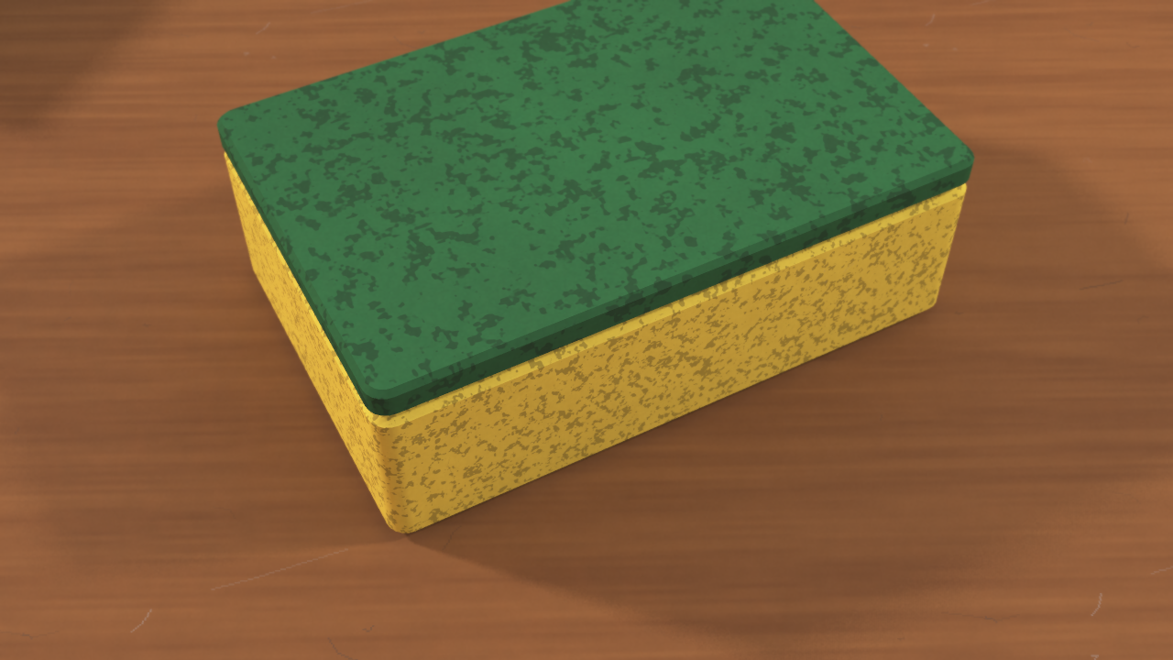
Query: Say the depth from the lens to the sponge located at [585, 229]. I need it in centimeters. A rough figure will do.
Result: 24 cm, roughly.
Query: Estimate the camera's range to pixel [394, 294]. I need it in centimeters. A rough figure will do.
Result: Pixel [394, 294] sits about 23 cm away.
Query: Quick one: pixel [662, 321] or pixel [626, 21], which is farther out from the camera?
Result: Pixel [626, 21] is the farther one.
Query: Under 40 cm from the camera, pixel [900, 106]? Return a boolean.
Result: true
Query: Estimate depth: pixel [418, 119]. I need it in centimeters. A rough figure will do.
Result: Roughly 26 cm.
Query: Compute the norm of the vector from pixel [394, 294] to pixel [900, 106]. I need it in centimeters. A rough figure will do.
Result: Close to 10 cm.
